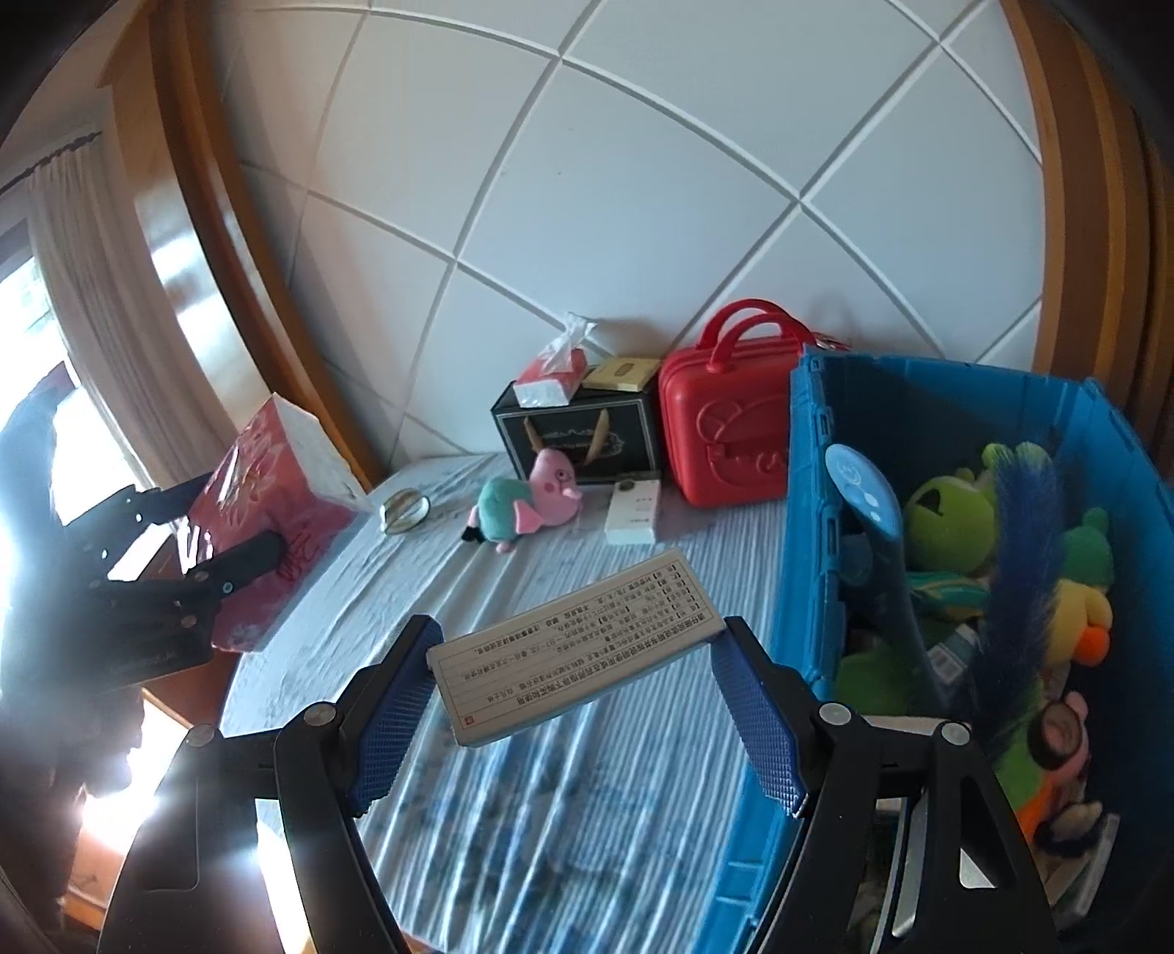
> Can you tell whether the small white box at (633, 508) is broader than 20 cm?
no
> Checking: how far is the red toy suitcase from my camera right now?
55.8 cm
